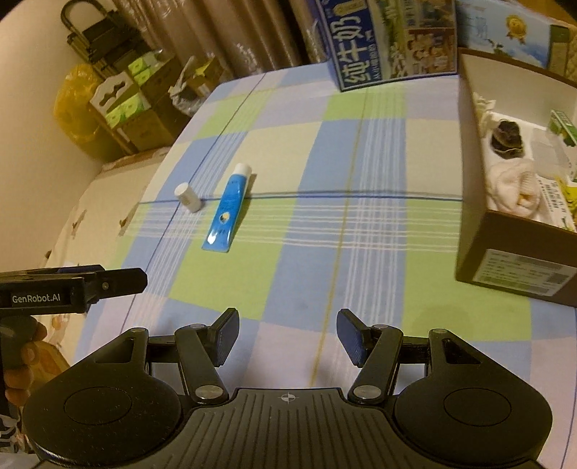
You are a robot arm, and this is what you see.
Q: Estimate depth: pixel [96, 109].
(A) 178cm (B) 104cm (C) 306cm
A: B
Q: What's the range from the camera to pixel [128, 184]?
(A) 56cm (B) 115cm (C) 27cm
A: B
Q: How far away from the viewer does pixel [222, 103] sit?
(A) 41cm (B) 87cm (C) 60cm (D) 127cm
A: C
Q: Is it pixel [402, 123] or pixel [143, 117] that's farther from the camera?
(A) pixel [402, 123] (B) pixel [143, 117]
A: B
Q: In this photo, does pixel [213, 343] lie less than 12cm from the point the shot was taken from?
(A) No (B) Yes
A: B
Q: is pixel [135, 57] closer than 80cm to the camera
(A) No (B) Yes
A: A
